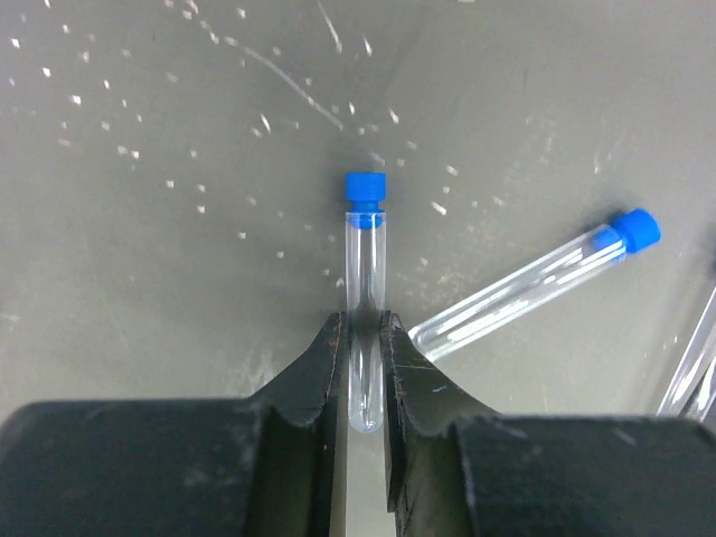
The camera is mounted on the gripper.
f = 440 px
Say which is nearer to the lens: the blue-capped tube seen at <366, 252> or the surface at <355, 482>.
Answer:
blue-capped tube seen at <366, 252>
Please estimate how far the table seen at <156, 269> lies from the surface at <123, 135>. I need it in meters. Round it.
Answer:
0.04
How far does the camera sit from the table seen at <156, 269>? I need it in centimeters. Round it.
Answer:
15
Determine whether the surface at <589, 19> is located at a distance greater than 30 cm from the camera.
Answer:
No.
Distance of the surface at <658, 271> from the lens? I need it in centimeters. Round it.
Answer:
15
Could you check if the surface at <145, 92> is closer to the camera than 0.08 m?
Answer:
No.
